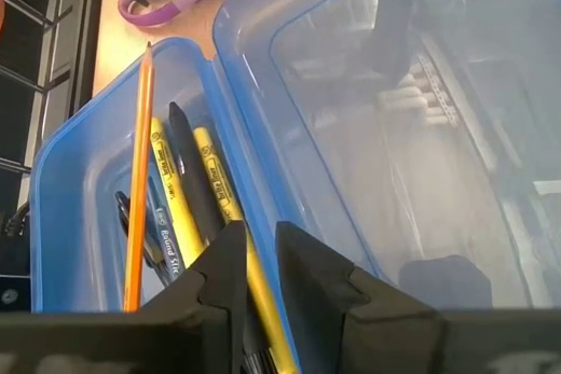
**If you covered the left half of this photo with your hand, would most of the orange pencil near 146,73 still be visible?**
no

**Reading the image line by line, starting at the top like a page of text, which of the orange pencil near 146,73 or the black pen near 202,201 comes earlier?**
the orange pencil

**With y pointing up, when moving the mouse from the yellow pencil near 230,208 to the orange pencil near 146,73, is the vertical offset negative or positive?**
positive

